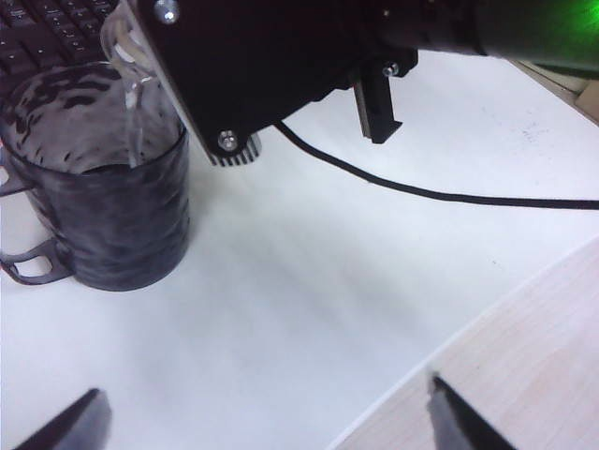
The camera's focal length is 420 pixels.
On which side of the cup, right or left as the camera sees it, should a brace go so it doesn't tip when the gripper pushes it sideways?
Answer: Left.
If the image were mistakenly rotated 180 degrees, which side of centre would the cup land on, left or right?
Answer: Right.
